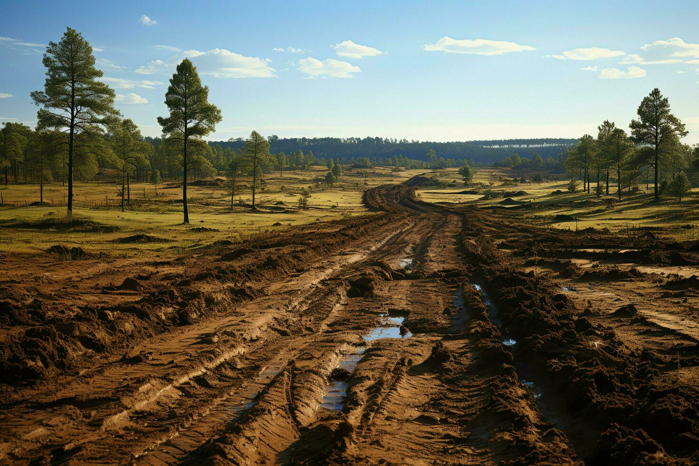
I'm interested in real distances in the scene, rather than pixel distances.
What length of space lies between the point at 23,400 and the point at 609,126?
79.8 meters

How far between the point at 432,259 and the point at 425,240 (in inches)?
308

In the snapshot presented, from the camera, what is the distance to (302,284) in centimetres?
1727

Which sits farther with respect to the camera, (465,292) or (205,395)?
(465,292)

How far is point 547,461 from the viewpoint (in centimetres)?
567

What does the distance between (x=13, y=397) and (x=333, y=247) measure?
19.8m

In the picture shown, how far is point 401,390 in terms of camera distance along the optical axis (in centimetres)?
830

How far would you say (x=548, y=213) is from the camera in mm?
48531

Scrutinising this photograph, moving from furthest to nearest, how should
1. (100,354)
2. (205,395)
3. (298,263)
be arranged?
(298,263), (100,354), (205,395)

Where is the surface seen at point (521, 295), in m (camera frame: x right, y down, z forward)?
(5.12, 1.86, 13.95)

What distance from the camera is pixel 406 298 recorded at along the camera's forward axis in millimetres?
15727

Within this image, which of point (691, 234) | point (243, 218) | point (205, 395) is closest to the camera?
point (205, 395)

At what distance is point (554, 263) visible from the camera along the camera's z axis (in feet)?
67.6

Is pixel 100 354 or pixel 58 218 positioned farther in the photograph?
pixel 58 218

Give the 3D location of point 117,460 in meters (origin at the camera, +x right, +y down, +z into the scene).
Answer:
(-2.86, 2.81, 5.78)

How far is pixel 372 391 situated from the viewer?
8.20 m

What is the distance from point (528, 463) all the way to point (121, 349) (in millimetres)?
8261

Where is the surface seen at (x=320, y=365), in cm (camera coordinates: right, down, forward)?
(-58, 266, 938)

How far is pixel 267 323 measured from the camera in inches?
484

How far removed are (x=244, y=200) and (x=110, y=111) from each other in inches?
1469

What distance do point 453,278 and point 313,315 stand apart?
286 inches

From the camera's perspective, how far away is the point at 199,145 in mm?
36719

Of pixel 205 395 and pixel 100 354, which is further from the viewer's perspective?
pixel 100 354
